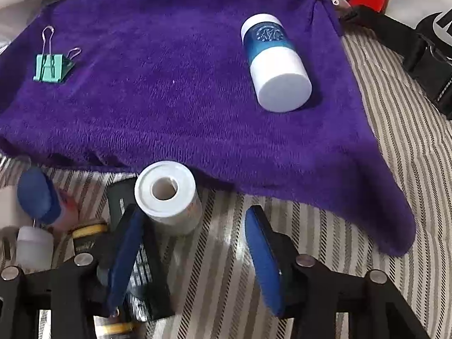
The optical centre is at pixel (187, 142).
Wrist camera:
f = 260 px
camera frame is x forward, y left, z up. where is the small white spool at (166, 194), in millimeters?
122, 13, -23
